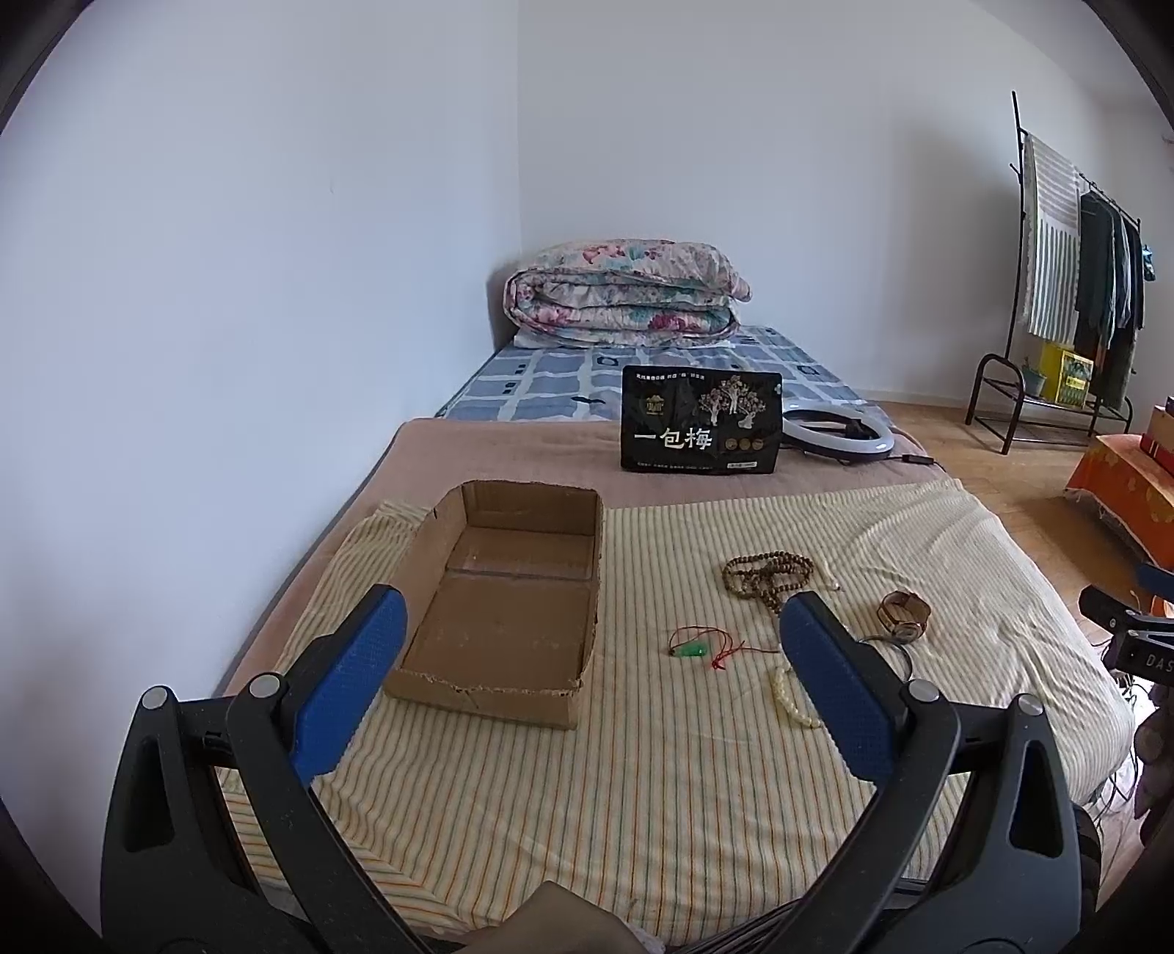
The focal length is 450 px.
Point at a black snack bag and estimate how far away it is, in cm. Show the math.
Location: (701, 428)
Endpoints: (699, 474), (703, 368)
Span in pixels = √((703 − 699)² + (474 − 368)²) = 106 px
Real span ≈ 15.1 cm
Depth = focal length × real span ÷ span in pixels = 450 × 15.1 ÷ 106 = 64.1 cm
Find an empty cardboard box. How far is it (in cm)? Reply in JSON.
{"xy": [505, 586], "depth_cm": 43.6}
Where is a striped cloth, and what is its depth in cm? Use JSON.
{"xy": [660, 770], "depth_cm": 26.9}
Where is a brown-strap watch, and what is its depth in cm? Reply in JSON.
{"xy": [906, 616], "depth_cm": 36.9}
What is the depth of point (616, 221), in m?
1.58
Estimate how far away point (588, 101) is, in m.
1.34
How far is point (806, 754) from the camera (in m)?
0.26
